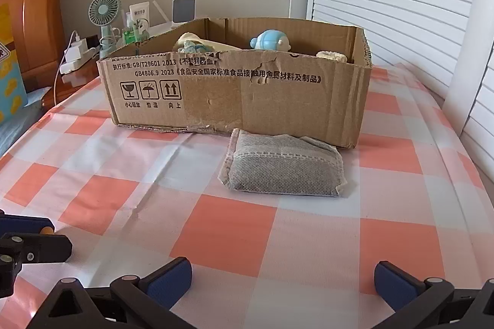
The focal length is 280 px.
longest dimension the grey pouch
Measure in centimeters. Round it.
9
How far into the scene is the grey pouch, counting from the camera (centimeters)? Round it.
20
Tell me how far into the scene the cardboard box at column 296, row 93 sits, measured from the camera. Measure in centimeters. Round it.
20
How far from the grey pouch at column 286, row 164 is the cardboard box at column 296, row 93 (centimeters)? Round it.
6
